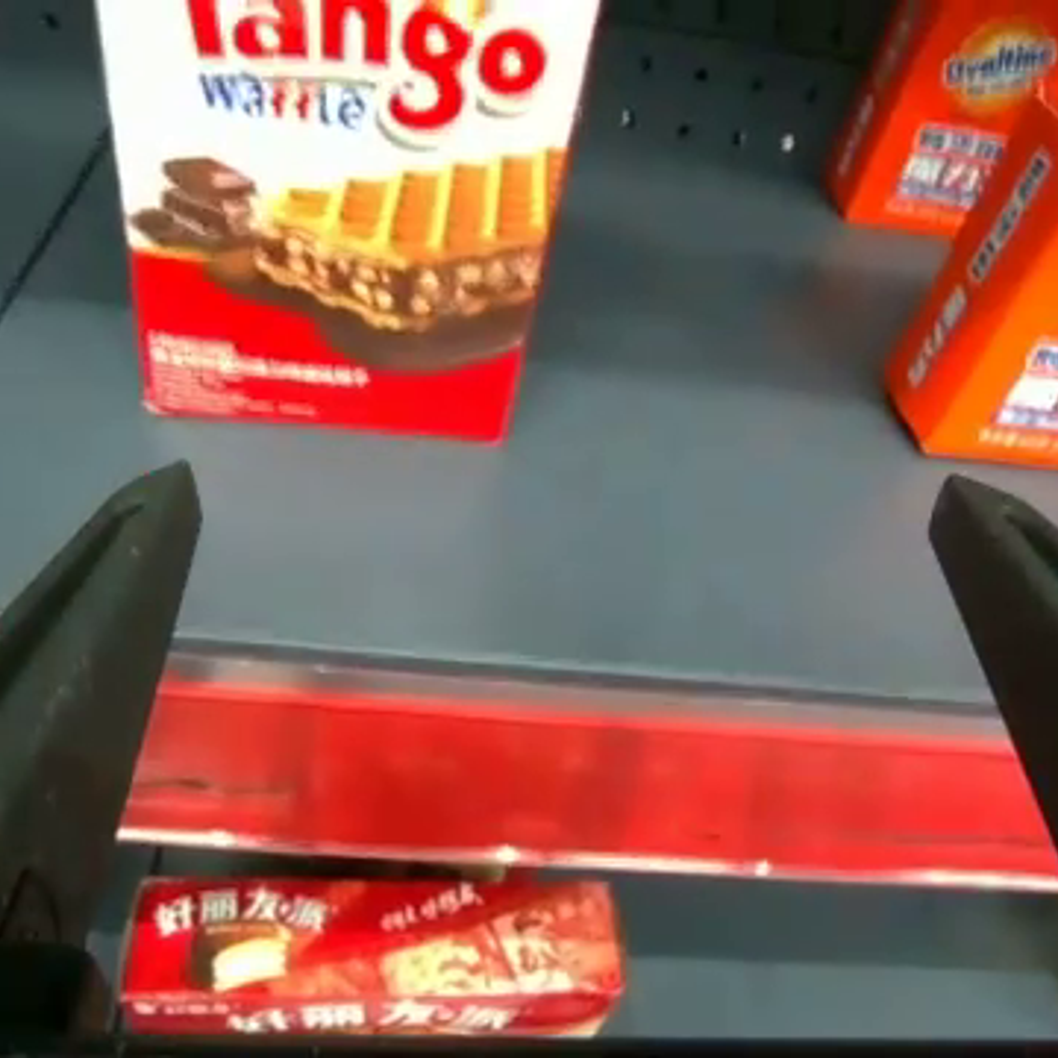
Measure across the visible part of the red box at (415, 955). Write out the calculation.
Real size ≈ 24.9 cm
Edge pixels: (130, 955), (621, 955)
Size in pixels = 621 - 130 = 491 px
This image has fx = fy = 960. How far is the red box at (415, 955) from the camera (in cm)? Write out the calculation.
Depth = focal length × real size / size in pixels = 960 × 24.9 / 491 = 48.7 cm
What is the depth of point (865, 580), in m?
0.26
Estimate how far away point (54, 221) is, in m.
0.31
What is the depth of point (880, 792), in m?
0.23
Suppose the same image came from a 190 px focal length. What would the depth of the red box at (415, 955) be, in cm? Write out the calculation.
Depth = focal length × real size / size in pixels = 190 × 24.9 / 491 = 9.6 cm
